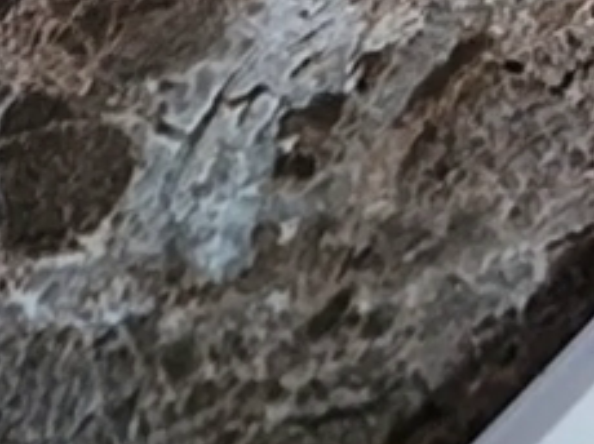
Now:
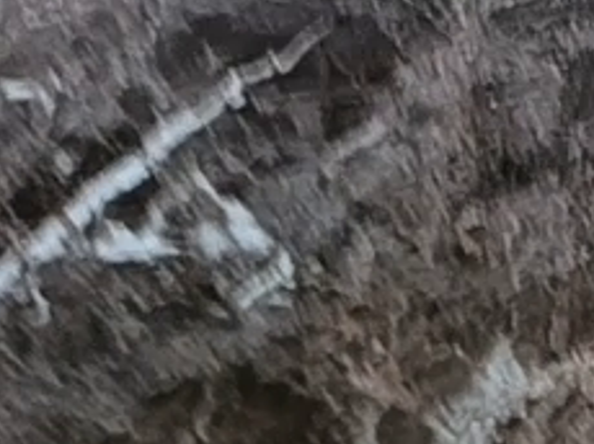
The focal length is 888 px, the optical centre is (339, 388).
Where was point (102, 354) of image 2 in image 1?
out of view
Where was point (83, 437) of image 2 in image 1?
out of view
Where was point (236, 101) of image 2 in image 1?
out of view
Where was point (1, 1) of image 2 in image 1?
out of view
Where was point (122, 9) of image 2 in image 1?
out of view
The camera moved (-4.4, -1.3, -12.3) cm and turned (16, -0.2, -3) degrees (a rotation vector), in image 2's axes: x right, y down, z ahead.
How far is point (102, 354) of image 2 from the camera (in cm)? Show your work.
Same point in image 1: out of view, so can't triangulate
Depth by eye ≈ 20.6 cm
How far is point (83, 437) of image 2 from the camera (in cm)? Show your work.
Same point in image 1: out of view, so can't triangulate
Depth by eye ≈ 20.1 cm
